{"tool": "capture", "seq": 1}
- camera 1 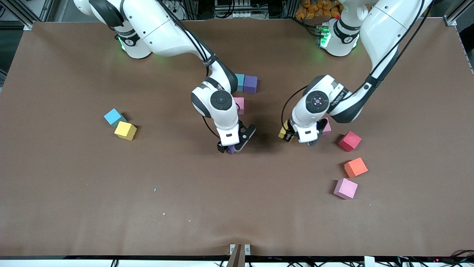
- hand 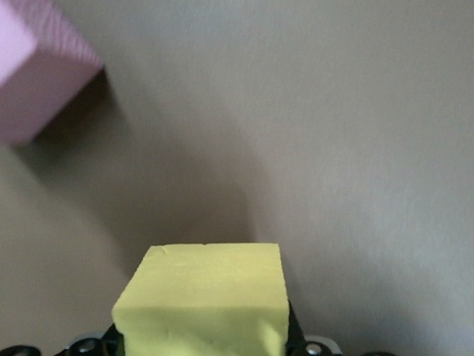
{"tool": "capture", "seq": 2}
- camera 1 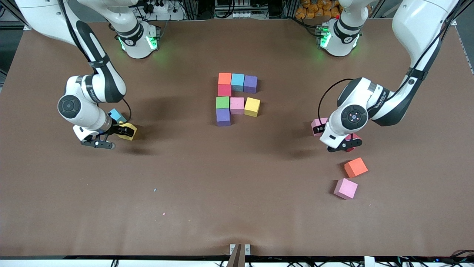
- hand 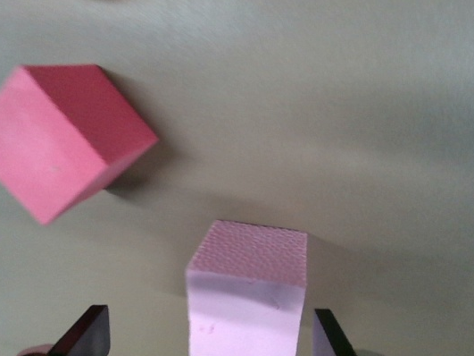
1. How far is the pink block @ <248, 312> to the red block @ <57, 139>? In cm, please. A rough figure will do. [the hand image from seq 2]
13 centimeters
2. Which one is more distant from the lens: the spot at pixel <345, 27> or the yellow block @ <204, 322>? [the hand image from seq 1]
the spot at pixel <345, 27>
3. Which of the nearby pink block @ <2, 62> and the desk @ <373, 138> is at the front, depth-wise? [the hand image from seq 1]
the nearby pink block
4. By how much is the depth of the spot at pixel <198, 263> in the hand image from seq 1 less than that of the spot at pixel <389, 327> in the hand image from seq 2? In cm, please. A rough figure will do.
8 centimeters
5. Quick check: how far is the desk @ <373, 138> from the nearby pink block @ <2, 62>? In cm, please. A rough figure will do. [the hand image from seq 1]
17 centimeters
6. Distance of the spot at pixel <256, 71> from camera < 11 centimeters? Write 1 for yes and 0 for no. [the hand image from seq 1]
0
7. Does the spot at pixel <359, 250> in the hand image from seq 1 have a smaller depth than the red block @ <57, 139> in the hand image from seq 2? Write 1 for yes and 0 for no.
0
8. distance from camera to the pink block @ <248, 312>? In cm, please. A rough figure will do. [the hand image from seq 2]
17 centimeters
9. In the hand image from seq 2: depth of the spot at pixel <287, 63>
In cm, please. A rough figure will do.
19 centimeters
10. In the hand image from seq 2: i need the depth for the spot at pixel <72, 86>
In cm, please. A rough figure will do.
18 centimeters
